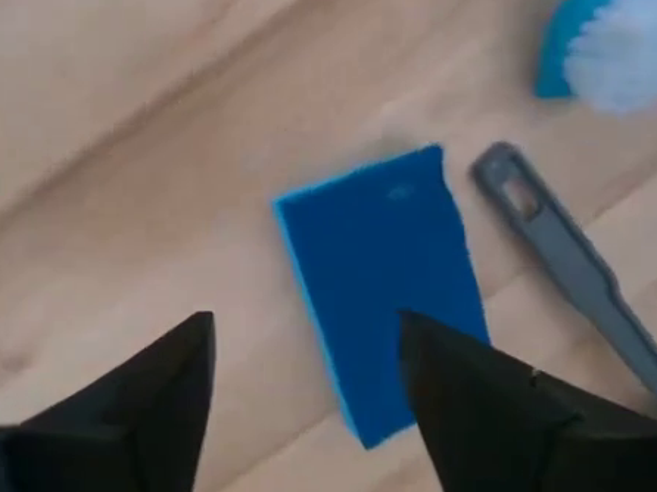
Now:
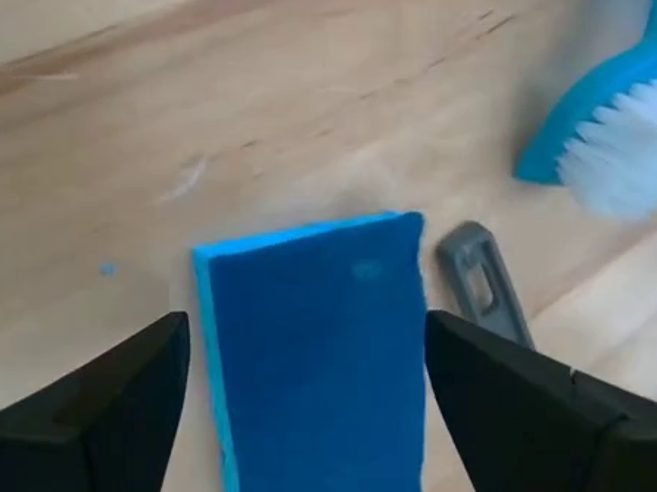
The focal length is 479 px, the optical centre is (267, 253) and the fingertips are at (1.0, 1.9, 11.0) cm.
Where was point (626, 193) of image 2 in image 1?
[625, 88]
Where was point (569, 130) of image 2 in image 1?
[563, 48]
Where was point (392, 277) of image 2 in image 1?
[426, 200]
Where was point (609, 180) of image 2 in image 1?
[605, 81]
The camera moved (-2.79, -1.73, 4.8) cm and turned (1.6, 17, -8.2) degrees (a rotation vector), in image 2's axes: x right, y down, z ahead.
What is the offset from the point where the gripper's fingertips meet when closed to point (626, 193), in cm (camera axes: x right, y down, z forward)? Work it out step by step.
Same point in image 1: (625, 88)
Lens distortion: small
Without the rotation = (625, 88) rotated by (-1.6, -17, 8.2) degrees = (453, 162)
Parallax in x = 453 - 626 = -173 px
Pixels from centre = 453 - 267 = 186 px
Depth = (focal length * move right - pixels from centre * move ahead) / parallax = (479 * (-2.79) - 186 * 4.8) / (-173) = (-1336.41 - 892.8) / (-173) = -2229.21 / (-173) = 12.9 cm
Right of the camera = (x - centre x) * depth / focal length = (626 - 267) * 12.9 / 479 = 9.7 cm
Down from the camera = (y - centre y) * depth / focal length = (193 - 253) * 12.9 / 479 = -1.6 cm
Offset = (right, down, depth) - fingertips = (9.7, -1.6, 12.9) - (1.0, 1.9, 11.0) = (8.7, -3.5, 1.9) cm
Between the fingers? no
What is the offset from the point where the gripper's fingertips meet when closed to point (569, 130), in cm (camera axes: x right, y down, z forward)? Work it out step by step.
Same point in image 1: (563, 48)
Lens distortion: small
Without the rotation = (563, 48) rotated by (-1.6, -17, 8.2) degrees = (412, 117)
Parallax in x = 412 - 569 = -157 px
Pixels from centre = 412 - 267 = 145 px
Depth = (focal length * move right - pixels from centre * move ahead) / parallax = (479 * (-2.79) - 145 * 4.8) / (-157) = (-1336.41 - 696) / (-157) = -2032.41 / (-157) = 12.9 cm
Right of the camera = (x - centre x) * depth / focal length = (569 - 267) * 12.9 / 479 = 8.1 cm
Down from the camera = (y - centre y) * depth / focal length = (130 - 253) * 12.9 / 479 = -3.3 cm
Offset = (right, down, depth) - fingertips = (8.1, -3.3, 12.9) - (1.0, 1.9, 11.0) = (7.1, -5.2, 1.9) cm
Between the fingers? no
